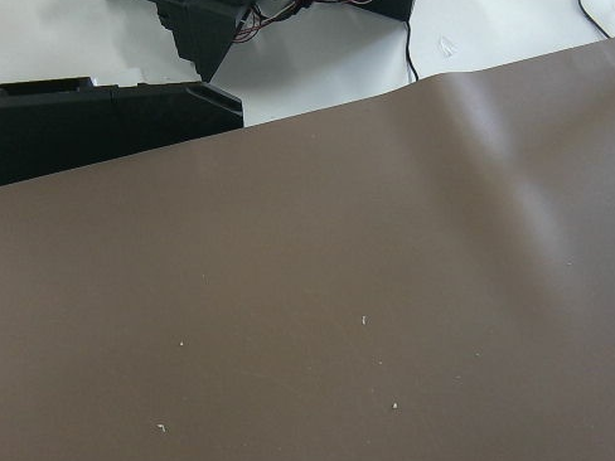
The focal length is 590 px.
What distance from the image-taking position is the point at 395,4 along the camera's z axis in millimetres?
711

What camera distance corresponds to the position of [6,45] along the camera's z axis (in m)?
0.685

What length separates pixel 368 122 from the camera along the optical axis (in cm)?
55.4

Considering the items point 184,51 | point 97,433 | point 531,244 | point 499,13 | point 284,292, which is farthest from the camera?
point 499,13

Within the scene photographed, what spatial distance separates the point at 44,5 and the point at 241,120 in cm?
34.4

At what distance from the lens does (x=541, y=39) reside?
752mm

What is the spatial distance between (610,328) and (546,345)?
6.1 centimetres

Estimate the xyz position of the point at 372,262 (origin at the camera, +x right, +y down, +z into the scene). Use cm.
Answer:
(5.6, 2.8, 50.1)

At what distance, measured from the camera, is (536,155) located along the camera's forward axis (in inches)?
21.78

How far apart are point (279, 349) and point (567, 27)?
0.593 m

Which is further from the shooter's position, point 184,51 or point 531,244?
point 184,51

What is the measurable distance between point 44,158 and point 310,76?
31.0cm

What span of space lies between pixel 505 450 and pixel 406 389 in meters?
0.089

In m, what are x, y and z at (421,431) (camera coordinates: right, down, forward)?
(0.089, 0.156, 0.451)

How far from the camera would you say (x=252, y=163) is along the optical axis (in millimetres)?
530

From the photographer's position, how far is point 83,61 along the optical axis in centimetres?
68.3

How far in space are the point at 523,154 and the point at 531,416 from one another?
0.790 feet

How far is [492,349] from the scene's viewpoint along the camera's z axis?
0.479 meters

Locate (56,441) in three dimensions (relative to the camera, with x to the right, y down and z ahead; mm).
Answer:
(-184, 155, 432)

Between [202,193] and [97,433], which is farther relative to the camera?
[202,193]

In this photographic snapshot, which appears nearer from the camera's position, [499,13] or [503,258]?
[503,258]

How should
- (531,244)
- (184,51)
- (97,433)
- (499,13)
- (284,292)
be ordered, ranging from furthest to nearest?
(499,13) → (184,51) → (531,244) → (284,292) → (97,433)

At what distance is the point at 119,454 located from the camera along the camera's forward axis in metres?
0.432
